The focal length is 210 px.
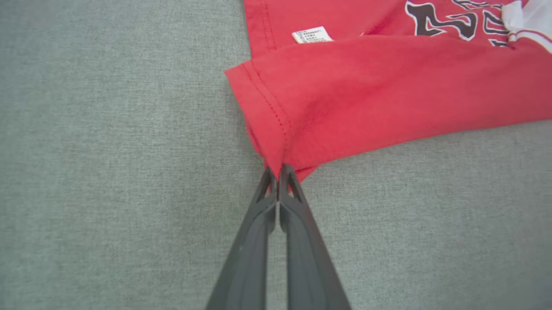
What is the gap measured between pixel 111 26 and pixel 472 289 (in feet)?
1.00

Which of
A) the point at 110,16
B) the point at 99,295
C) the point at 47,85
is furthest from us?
the point at 110,16

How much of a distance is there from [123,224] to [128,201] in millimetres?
12

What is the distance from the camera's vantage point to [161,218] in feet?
0.37

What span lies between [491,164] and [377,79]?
4.36 inches

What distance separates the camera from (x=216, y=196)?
4.70 inches

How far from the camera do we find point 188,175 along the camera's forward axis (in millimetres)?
120

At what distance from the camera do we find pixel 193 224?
115mm

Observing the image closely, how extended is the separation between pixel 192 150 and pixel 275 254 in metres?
0.08

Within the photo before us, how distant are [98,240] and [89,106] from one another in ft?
0.26

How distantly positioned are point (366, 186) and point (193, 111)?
0.383 feet

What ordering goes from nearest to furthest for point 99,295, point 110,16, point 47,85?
1. point 99,295
2. point 47,85
3. point 110,16

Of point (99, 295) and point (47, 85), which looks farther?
point (47, 85)

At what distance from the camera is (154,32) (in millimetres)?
143

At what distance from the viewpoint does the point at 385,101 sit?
0.455 feet

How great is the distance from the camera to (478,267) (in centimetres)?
13.4

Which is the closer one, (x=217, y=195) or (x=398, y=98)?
(x=217, y=195)

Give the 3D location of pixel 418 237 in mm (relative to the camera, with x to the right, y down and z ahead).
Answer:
(92, 56, 130)

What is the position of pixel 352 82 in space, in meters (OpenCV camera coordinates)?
(0.049, -0.041, 0.132)

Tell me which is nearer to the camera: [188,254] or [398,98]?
[188,254]

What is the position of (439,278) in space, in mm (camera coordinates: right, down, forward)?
(106, 84, 128)

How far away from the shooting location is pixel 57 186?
0.11m

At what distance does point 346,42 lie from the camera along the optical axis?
13.8cm
